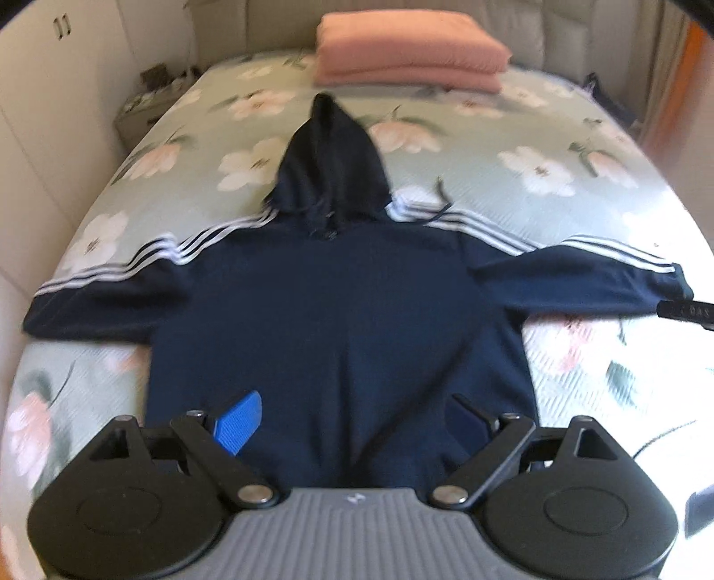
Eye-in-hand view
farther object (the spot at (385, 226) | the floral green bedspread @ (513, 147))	the floral green bedspread @ (513, 147)
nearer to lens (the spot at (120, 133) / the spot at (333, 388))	the spot at (333, 388)
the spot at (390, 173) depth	62.4 cm
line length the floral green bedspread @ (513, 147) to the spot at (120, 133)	195.1 cm
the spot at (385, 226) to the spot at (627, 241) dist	54.6 cm
